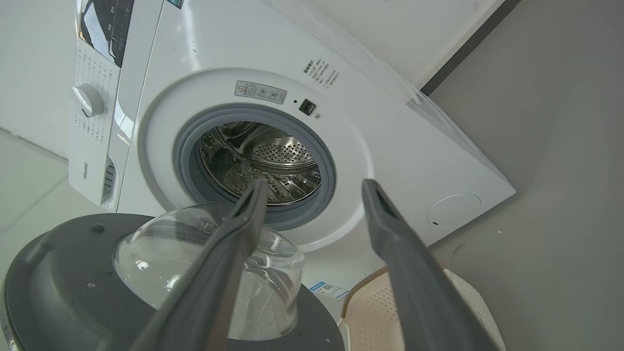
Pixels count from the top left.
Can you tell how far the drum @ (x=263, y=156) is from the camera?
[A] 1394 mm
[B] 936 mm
B
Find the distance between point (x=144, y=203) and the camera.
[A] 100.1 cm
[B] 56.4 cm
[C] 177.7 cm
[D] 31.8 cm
B
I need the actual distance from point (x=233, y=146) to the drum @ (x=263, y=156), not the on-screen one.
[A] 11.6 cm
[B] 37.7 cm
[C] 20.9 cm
A
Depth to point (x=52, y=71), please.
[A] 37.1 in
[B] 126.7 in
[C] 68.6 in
A
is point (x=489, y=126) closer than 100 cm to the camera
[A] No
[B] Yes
B
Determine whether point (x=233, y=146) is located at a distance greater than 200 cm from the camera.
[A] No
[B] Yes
A
